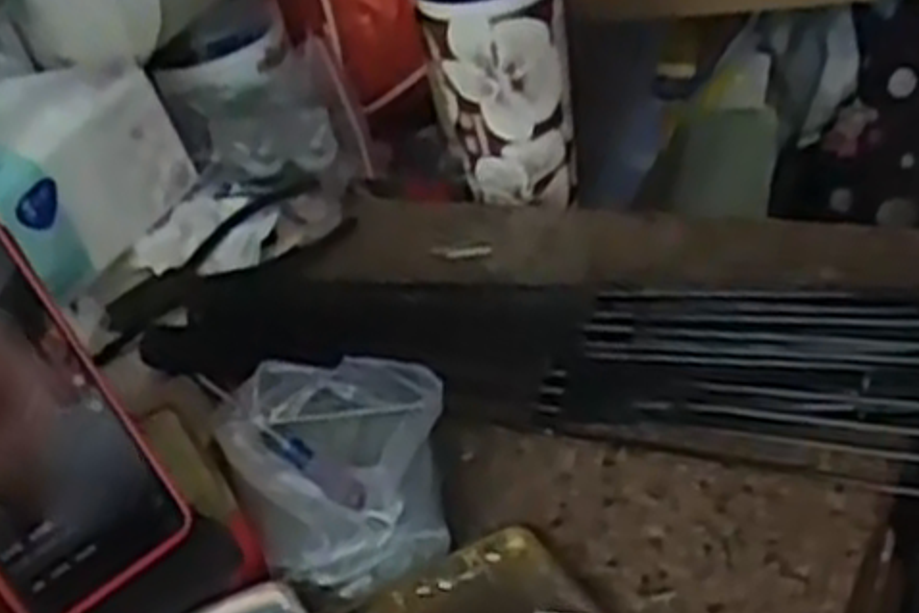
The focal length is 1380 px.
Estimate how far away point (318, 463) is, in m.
0.577
